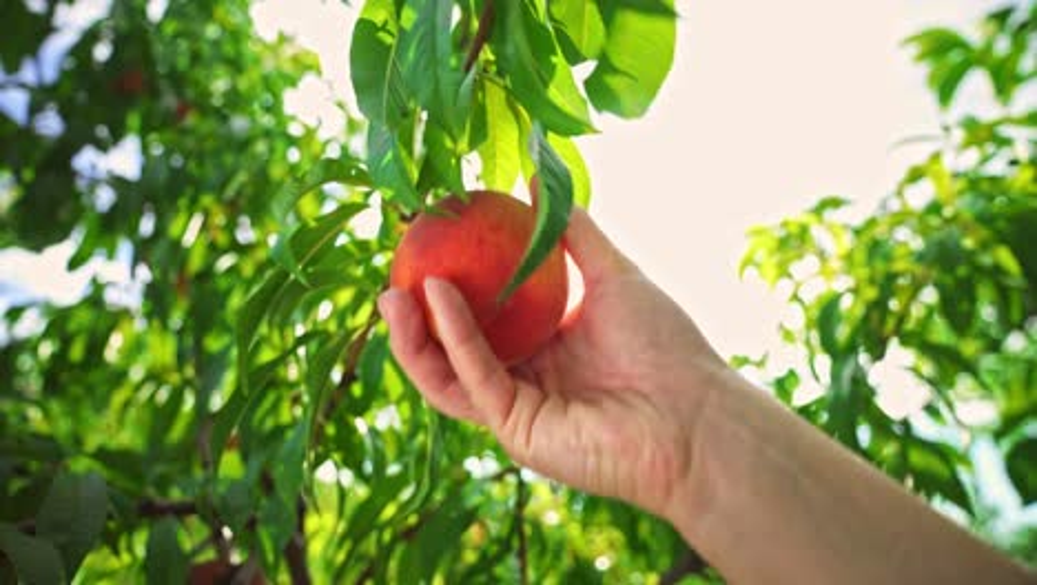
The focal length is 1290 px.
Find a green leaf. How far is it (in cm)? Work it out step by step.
Pixel: (543, 209)
Opposite edges: (510, 295), (541, 129)
Apparent size = √((541 - 510)² + (295 - 129)²) = 169 px
Physical size ≈ 6.1 cm
Distance = focal length · physical size / apparent size = 1290 · 6.1 / 169 = 46.6 cm
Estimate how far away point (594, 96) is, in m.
0.494
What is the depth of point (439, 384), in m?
0.593
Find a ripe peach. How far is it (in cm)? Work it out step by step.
Pixel: (486, 269)
Opposite edges: (422, 213), (557, 329)
Apparent size = √((557 - 422)² + (329 - 213)²) = 178 px
Physical size ≈ 7.7 cm
Distance = focal length · physical size / apparent size = 1290 · 7.7 / 178 = 55.8 cm
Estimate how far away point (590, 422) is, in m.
0.578
